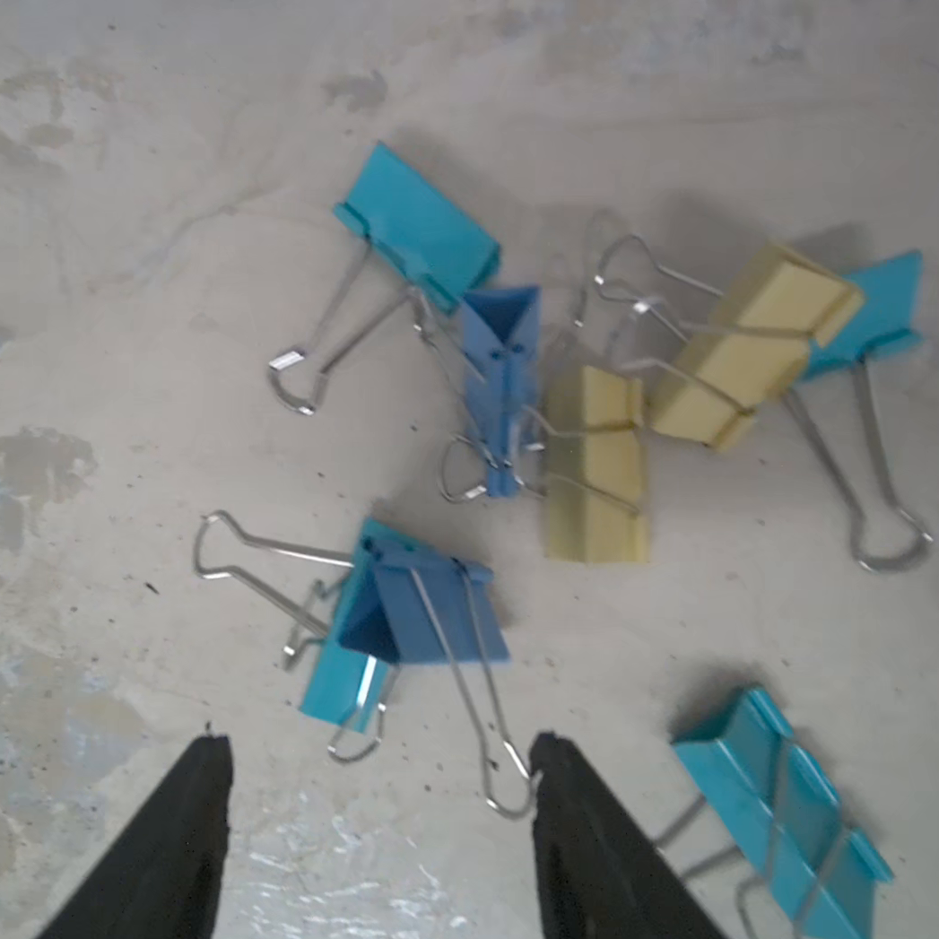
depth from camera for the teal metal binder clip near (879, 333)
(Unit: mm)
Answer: about 173 mm
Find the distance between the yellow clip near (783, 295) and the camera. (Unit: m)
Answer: about 0.147 m
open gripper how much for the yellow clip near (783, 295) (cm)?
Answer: about 2.8 cm
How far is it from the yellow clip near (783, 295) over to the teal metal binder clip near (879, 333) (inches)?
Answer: about 2.1 in
